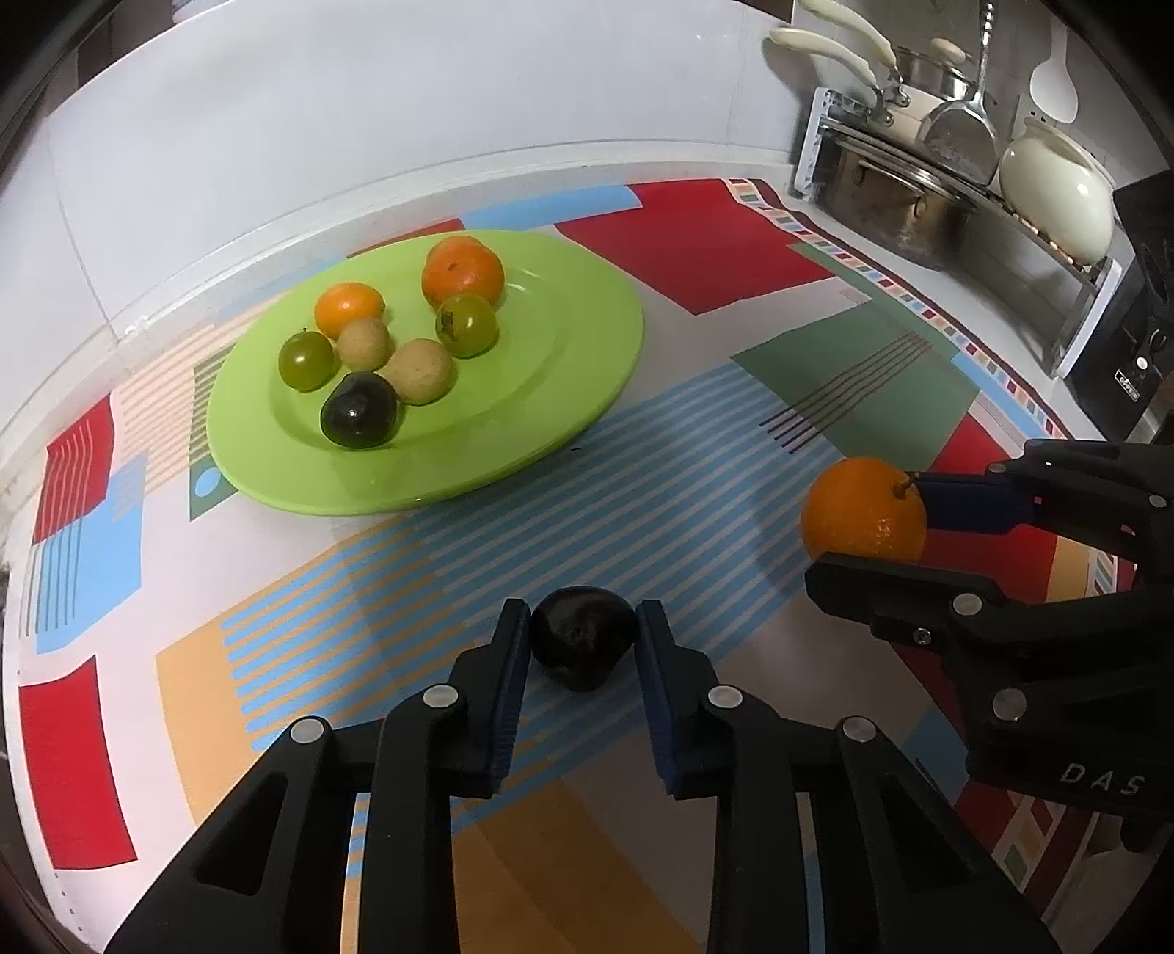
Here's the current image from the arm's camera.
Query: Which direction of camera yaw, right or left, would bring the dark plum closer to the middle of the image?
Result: left
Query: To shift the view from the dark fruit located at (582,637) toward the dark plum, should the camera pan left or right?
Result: left
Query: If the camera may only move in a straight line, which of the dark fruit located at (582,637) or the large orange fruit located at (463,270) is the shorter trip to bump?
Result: the dark fruit
